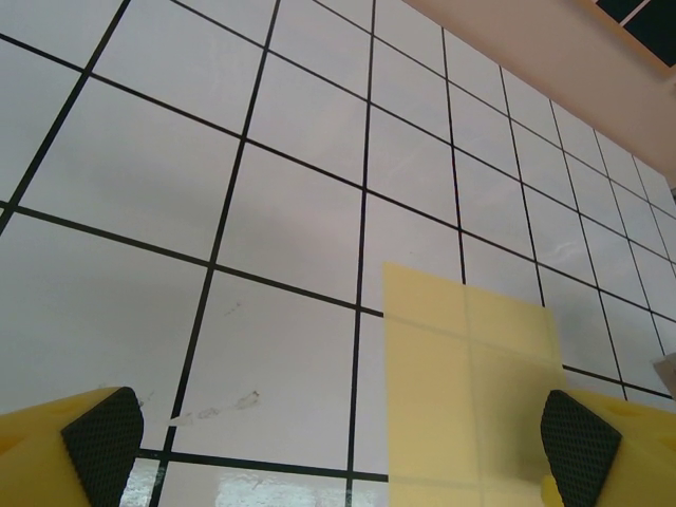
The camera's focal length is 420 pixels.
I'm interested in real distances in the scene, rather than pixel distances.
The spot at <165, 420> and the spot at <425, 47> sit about 45.3cm from each other.
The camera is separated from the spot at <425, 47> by 46.8cm.
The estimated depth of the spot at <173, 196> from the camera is 24.5cm.
